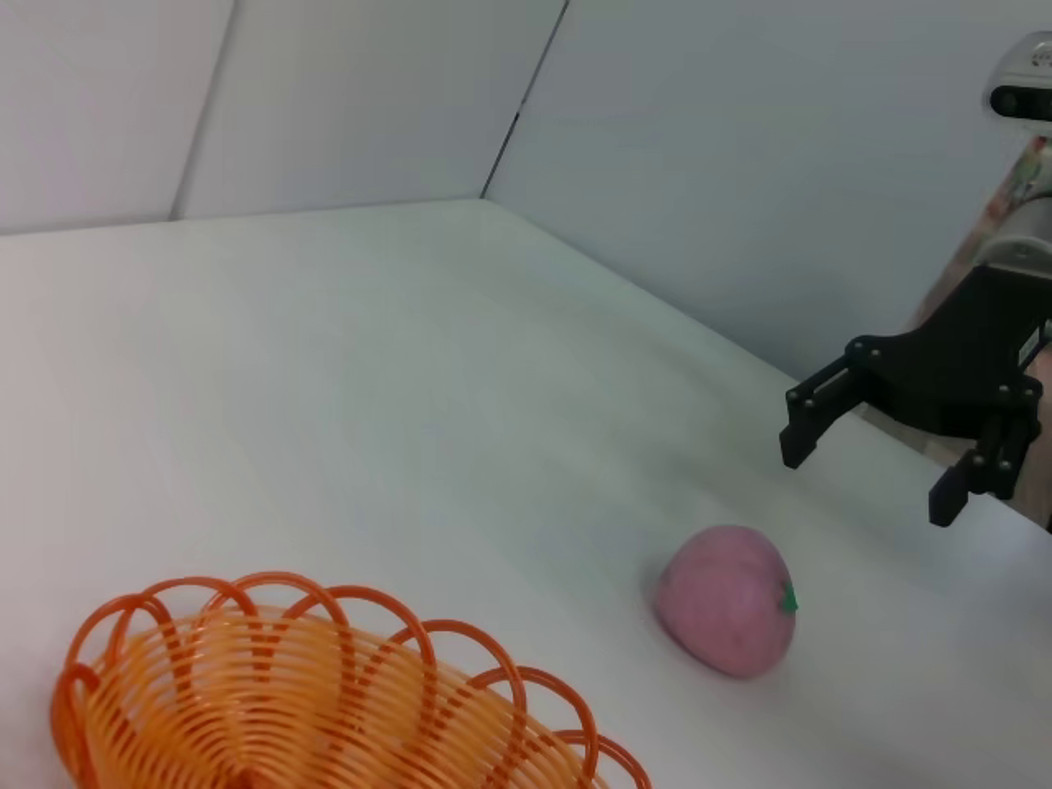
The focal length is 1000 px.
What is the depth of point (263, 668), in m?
0.303
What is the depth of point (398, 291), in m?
0.642
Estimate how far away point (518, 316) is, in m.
0.693
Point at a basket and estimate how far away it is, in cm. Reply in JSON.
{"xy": [242, 694], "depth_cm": 29.3}
